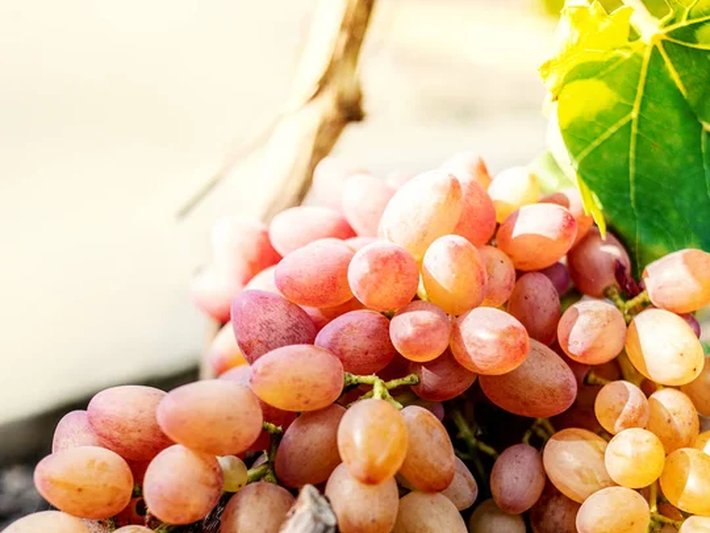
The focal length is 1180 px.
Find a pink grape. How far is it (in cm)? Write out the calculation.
Location: (297, 378)
Endpoints: (250, 379), (343, 378)
Apparent size = √((343 - 250)² + (379 - 378)²) = 93 px
True size ≈ 2.3 cm
Distance = focal length × true size / apparent size = 1180 × 2.3 / 93 = 29.2 cm
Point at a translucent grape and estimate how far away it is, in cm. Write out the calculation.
Location: (84, 482)
Endpoints: (33, 475), (132, 487)
Apparent size = √((132 - 33)² + (487 - 475)²) = 100 px
True size ≈ 2.5 cm
Distance = focal length × true size / apparent size = 1180 × 2.5 / 100 = 29.5 cm
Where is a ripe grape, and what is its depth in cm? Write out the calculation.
Location: (212, 416)
Endpoints: (157, 412), (262, 421)
Apparent size = √((262 - 157)² + (421 - 412)²) = 105 px
True size ≈ 2.6 cm
Distance = focal length × true size / apparent size = 1180 × 2.6 / 105 = 29.2 cm
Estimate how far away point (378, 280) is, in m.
0.311
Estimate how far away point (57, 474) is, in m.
0.292
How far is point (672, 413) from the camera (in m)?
0.332
